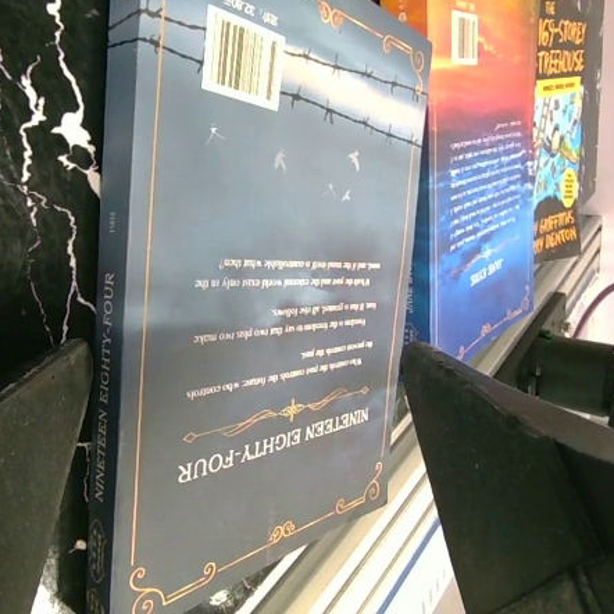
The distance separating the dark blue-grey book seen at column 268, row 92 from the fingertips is 8 cm.
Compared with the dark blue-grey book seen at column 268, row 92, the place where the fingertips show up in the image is lower.
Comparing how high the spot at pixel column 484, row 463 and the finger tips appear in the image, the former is lower.
